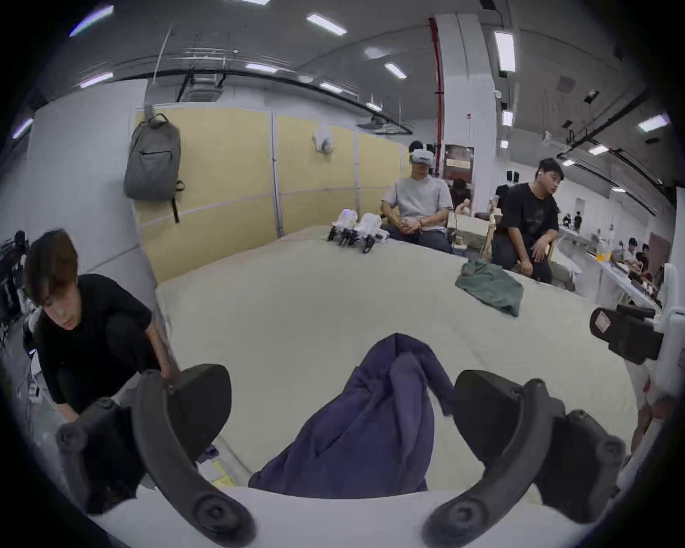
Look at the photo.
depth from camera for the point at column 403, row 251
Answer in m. Approx. 1.00 m.
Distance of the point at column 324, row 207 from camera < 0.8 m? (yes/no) No.
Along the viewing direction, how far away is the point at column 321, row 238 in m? Approx. 1.19 m.
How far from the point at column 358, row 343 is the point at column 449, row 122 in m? Approx. 4.29 m.
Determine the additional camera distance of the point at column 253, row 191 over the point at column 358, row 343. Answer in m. Approx. 0.78 m.
